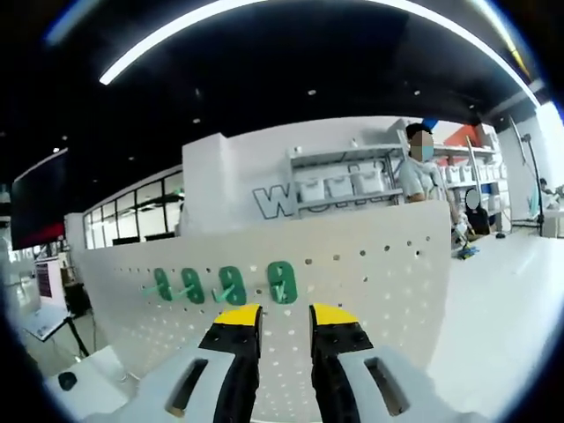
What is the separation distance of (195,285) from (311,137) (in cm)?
279.9

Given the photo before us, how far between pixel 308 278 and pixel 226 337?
0.377ft

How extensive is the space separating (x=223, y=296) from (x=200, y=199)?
2.694 meters

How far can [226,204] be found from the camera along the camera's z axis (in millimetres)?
2538

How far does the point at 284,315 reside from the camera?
173 millimetres

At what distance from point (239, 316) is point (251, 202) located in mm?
2710

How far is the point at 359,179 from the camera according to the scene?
1898 millimetres

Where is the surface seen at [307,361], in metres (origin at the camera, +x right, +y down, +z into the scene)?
(0.027, 0.169, 0.172)

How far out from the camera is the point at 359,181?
1895 mm

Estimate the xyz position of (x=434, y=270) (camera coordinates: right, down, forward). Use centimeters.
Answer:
(16.7, 5.9, 15.3)

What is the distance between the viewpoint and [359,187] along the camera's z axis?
193.2 cm

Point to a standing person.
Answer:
(421, 172)

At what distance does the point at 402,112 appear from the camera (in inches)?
90.50

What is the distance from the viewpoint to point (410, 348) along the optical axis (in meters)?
0.156

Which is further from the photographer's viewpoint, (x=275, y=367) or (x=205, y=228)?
(x=205, y=228)

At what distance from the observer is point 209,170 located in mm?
2555

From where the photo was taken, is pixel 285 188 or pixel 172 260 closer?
pixel 172 260

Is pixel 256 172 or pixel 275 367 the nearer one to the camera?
pixel 275 367
